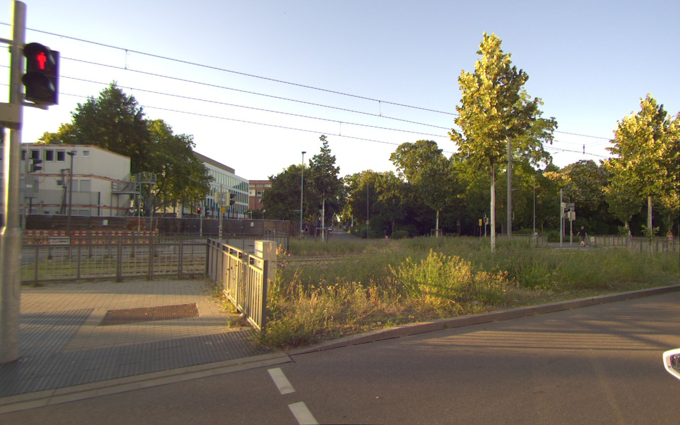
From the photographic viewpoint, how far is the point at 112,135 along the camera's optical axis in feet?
141

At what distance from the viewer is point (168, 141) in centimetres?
5732

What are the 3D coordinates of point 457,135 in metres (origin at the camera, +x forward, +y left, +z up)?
(10.64, -3.51, 2.33)

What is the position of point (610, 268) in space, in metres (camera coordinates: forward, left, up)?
(8.10, -6.23, -1.20)

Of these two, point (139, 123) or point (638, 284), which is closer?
point (638, 284)

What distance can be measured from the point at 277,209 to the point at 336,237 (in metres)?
22.6

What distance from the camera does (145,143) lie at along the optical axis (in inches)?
1975

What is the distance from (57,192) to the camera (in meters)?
33.5

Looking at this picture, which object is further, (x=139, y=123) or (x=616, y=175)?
(x=139, y=123)

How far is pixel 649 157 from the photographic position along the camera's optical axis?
13.0 m

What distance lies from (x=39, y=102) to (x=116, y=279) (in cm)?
510

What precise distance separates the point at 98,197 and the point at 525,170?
52903 millimetres

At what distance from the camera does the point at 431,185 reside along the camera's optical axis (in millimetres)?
25172

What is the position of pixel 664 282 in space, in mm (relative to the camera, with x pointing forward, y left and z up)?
(8219, -7599, -1535)

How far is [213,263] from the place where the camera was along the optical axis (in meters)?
7.50

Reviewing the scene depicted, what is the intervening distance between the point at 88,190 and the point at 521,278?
127 ft

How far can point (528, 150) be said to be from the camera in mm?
53887

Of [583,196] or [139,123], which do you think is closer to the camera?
[139,123]

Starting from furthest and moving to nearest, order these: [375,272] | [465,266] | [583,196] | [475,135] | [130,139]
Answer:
[583,196]
[130,139]
[475,135]
[375,272]
[465,266]

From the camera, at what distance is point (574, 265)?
786 cm

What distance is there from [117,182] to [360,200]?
41.9 m

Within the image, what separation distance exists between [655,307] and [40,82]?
9682mm

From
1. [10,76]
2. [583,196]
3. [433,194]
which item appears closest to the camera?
[10,76]
